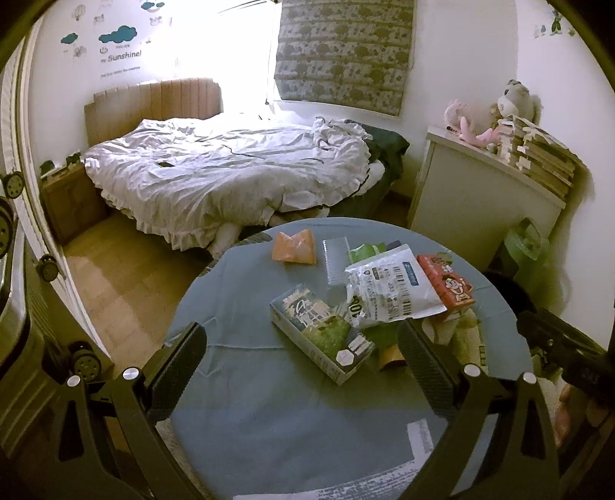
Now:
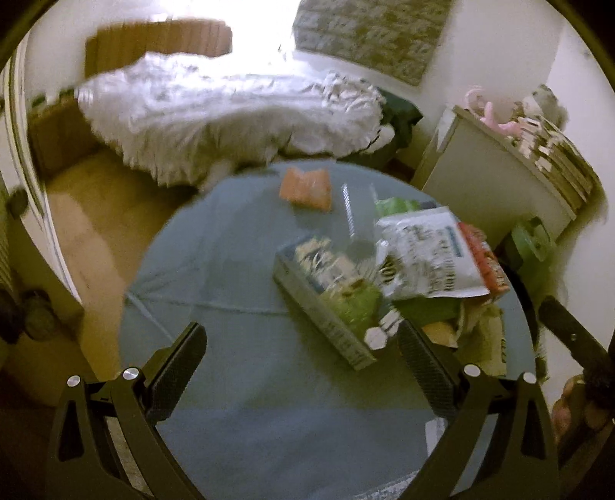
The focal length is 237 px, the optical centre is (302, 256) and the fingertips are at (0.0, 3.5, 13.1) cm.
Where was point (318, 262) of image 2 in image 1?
[300, 308]
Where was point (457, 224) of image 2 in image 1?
[416, 257]
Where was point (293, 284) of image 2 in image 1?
[284, 326]
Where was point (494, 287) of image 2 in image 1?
[451, 304]
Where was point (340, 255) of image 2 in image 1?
[317, 301]
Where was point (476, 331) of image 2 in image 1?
[454, 341]
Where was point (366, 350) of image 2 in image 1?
[338, 367]
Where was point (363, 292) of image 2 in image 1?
[334, 325]
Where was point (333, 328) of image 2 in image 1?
[314, 354]
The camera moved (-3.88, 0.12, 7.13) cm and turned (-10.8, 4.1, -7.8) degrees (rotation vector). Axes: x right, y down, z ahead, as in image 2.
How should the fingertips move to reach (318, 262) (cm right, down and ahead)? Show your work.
Same point in image 1: (300, 308)
Lens distortion: small
With the camera's turn undone = (300, 308) rotated by (10.8, -4.1, 7.8) degrees = (279, 261)
Disparity in x = 279 − 318 = -39 px
Pixels from centre = 279 − 302 = -23 px
Depth = (focal length × move right − pixels from centre × move ahead) ÷ disparity = (237 × (-3.88) − (-23) × 7.13) ÷ (-39) = (-919.56 − (-163.99)) ÷ (-39) = -755.57 ÷ (-39) = 19.4 cm
Right of the camera = (x − centre x) × depth ÷ focal length = (318 − 302) × 19.4 ÷ 237 = 1.3 cm
Down from the camera = (y − centre y) × depth ÷ focal length = (262 − 256) × 19.4 ÷ 237 = 0.5 cm
From the fingertips = (right, down, depth) − fingertips = (1.3, 0.5, 19.4) − (0.0, 3.5, 13.1) = (1.3, -3.0, 6.3) cm
Between the fingers? no
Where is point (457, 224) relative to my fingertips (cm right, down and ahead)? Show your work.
Same point in image 1: (416, 257)
Lens distortion: too large to triangulate
Estimated depth ≈ 20.9 cm
Right of the camera ≈ 16.4 cm
Down from the camera ≈ -3.4 cm
From the fingertips = (right, down, depth) − fingertips = (16.4, -3.4, 20.9) − (0.0, 3.5, 13.1) = (16.4, -6.9, 7.8) cm
Between the fingers? no
